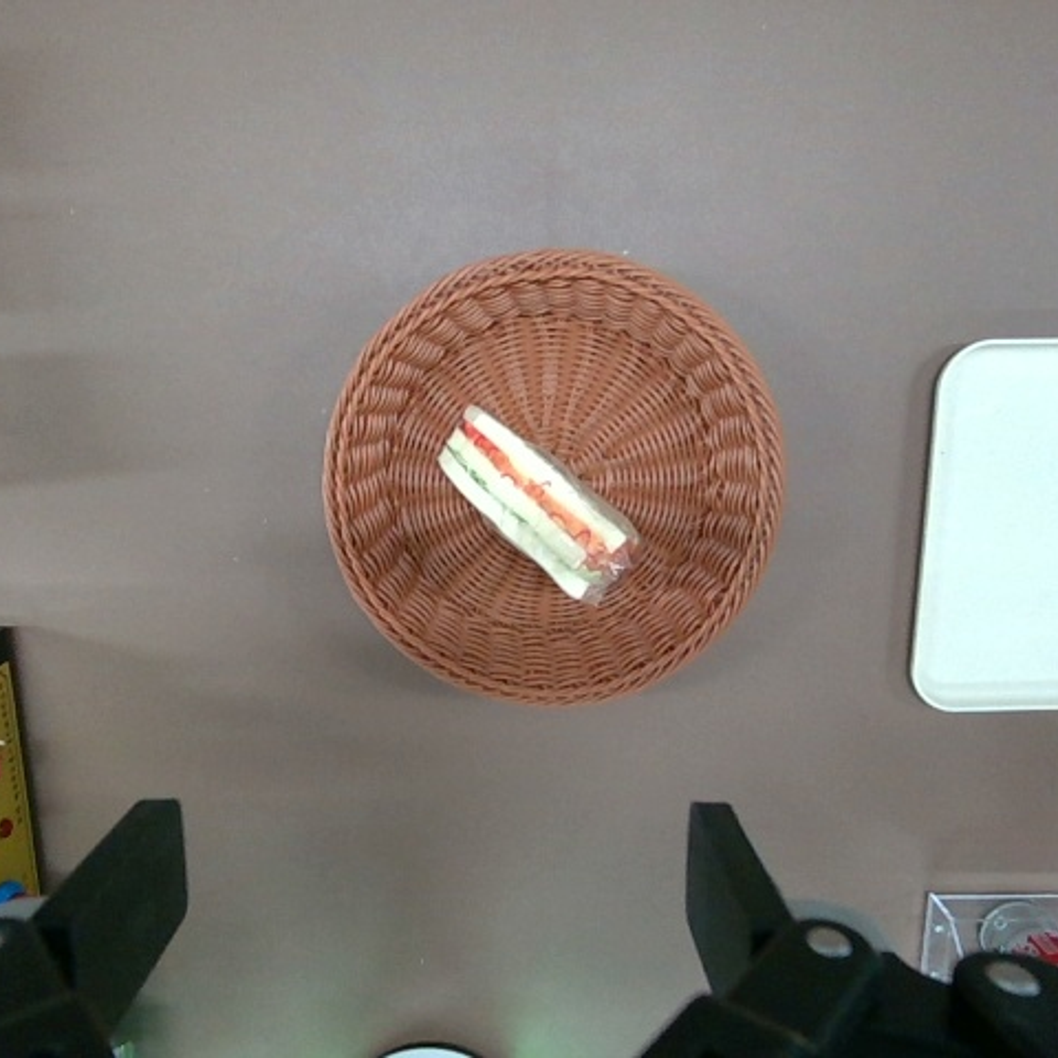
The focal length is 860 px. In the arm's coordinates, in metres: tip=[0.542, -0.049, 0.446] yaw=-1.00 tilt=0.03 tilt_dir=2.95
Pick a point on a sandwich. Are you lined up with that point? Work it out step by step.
Sandwich: at (541, 505)
Going straight down, the gripper lands at: (497, 513)
Gap right in the picture ≈ 0.026 m
Gap up in the picture ≈ 0.007 m
Picture right, in the arm's axes = (cos(yaw), sin(yaw)) = (cos(-1.00), sin(-1.00)) = (0.540, -0.841)
Picture up, in the arm's axes = (-sin(yaw), cos(yaw)) = (0.841, 0.540)
Move = gap right × picture right + gap up × picture up = 0.026 × (0.540, -0.841) + 0.007 × (0.841, 0.540) = (0.020, -0.018) m
Goal = tip + move = (0.542, -0.049) + (0.020, -0.018) = (0.562, -0.067) m
Length of the move = √(0.020² + (-0.018)²) = 0.027 m
Lined up (within 0.02 m)? 0.027 ≥ 0.02, so no
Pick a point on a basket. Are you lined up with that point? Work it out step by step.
Basket: at (435, 607)
Going straight down, the gripper lands at: (497, 513)
Gap right in the picture ≈ -0.046 m
Gap up in the picture ≈ -0.077 m
Picture right, in the arm's axes = (cos(yaw), sin(yaw)) = (cos(-1.00), sin(-1.00)) = (0.540, -0.841)
Picture up, in the arm's axes = (-sin(yaw), cos(yaw)) = (0.841, 0.540)
Move = gap right × picture right + gap up × picture up = -0.046 × (0.540, -0.841) + (-0.077) × (0.841, 0.540) = (-0.090, -0.003) m
Goal = tip + move = (0.542, -0.049) + (-0.090, -0.003) = (0.452, -0.052) m
Length of the move = √((-0.090)² + (-0.003)²) = 0.090 m
Lined up (within 0.02 m)? 0.090 ≥ 0.02, so no
